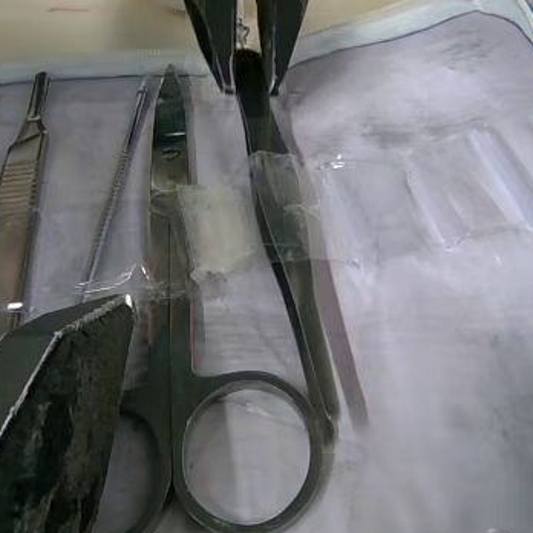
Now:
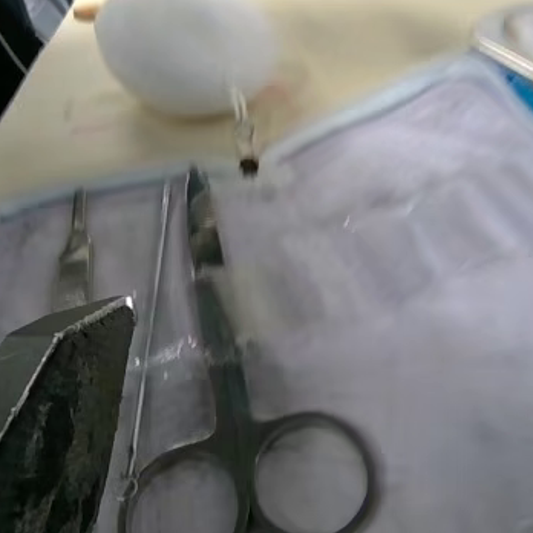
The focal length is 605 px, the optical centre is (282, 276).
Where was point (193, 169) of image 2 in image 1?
[170, 72]
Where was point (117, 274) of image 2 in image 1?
[71, 178]
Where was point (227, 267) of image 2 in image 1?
[193, 186]
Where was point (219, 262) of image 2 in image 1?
[185, 181]
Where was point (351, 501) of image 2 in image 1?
[290, 484]
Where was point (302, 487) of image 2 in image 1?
[241, 455]
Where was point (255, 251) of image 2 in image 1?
[228, 174]
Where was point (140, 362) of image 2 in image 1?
[83, 283]
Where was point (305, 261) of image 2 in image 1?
[284, 193]
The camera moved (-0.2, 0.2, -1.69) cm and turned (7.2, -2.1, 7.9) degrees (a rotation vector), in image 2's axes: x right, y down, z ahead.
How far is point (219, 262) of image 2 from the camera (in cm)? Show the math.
In image 1: (185, 181)
Lens distortion: small
With the camera's turn undone = (185, 181) rotated by (-7.2, 2.1, -7.9) degrees = (202, 270)
Shift in x = 202 - 219 = -17 px
Pixels from centre = 202 - 282 = -80 px
Depth = (focal length * move right - pixels from centre * move ahead) / shift = (605 * (-0.2) - (-80) * (-1.69)) / (-17) = (-121 - 135.2) / (-17) = -256.2 / (-17) = 15.1 cm
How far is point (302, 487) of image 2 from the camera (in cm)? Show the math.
In image 1: (241, 455)
Lens distortion: small
With the camera's turn undone = (241, 455) rotated by (-7.2, 2.1, -7.9) degrees = (293, 544)
Shift in y = 544 - 487 = 57 px
Pixels from centre = 544 - 276 = 268 px
Depth = (focal length * move down - pixels from centre * move ahead) / shift = (605 * 0.2 - 268 * (-1.69)) / 57 = (121 - (-452.92)) / 57 = 573.92 / 57 = 10.1 cm
